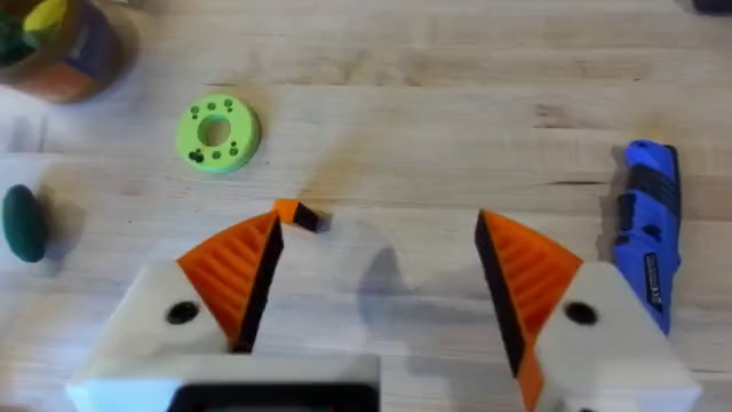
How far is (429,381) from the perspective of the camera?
0.402m

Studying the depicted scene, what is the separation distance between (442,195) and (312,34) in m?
0.241

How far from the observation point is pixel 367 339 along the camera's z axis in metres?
0.415

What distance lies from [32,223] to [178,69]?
231 millimetres

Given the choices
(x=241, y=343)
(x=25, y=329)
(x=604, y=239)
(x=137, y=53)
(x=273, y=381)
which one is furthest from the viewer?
(x=137, y=53)

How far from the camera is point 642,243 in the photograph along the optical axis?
0.371 m

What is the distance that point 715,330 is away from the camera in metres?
0.386

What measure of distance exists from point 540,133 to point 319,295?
0.934 ft

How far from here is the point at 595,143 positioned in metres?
0.430

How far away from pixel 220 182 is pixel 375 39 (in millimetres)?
239

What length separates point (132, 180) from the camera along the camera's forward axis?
474 mm

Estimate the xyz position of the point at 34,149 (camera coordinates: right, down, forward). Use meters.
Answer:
(-0.399, -0.060, 0.496)

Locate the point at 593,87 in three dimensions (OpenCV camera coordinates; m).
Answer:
(0.235, -0.119, 0.442)

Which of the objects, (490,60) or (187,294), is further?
(490,60)

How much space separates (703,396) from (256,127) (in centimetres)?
50.4

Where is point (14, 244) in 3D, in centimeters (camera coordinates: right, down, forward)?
(-37.2, 4.6, 43.6)

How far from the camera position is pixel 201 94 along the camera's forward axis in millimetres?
487

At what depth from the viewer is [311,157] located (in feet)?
1.504

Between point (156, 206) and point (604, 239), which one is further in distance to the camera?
point (156, 206)

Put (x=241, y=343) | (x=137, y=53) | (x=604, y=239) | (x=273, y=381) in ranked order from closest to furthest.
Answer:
(x=273, y=381) < (x=241, y=343) < (x=604, y=239) < (x=137, y=53)

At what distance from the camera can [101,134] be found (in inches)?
19.31

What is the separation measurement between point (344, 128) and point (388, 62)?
91mm

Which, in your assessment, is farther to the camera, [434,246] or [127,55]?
[127,55]
